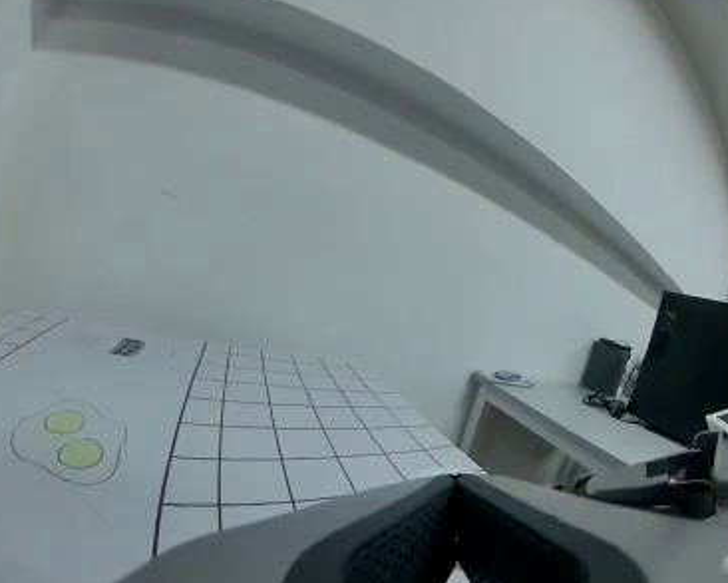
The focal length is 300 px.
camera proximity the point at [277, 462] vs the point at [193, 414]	The point at [277, 462]
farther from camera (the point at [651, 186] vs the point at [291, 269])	The point at [651, 186]
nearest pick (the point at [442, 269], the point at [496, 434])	The point at [442, 269]
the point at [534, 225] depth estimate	920 mm
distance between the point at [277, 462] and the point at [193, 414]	136 mm
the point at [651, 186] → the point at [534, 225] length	760 mm
